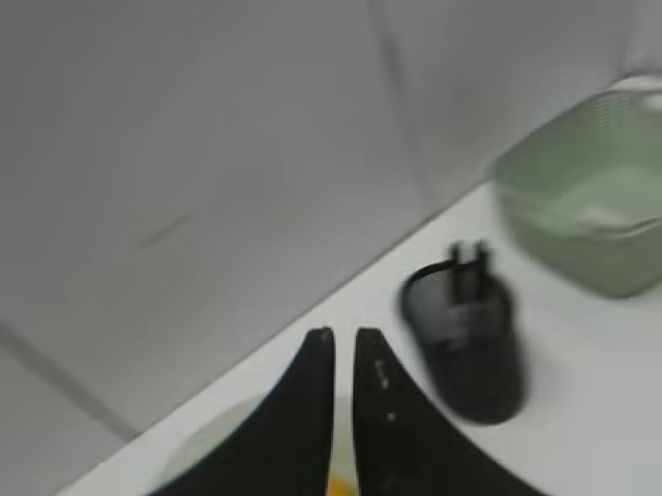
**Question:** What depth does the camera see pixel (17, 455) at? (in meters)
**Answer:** 0.407 m

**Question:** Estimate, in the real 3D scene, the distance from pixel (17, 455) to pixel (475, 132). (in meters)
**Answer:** 0.556 m

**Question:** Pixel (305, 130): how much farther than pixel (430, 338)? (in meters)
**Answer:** 0.116 m

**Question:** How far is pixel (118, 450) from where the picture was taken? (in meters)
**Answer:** 0.459 m

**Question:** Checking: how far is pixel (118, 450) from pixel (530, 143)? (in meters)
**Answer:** 0.506 m

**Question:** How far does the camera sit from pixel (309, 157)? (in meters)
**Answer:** 0.483 m

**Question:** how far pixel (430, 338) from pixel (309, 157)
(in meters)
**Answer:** 0.214 m

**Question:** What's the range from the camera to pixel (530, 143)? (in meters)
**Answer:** 0.550 m

